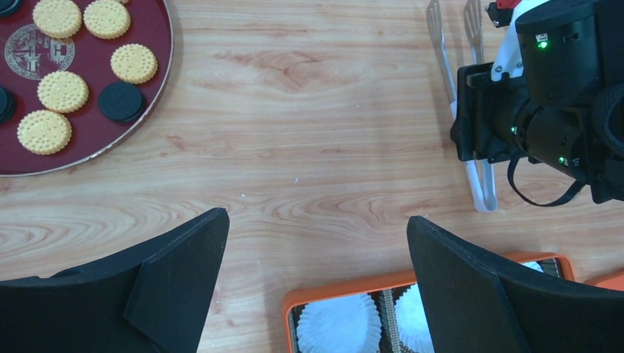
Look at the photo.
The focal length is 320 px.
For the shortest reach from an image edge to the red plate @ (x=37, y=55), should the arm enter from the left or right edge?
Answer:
left
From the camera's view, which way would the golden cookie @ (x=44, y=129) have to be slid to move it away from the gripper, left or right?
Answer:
left
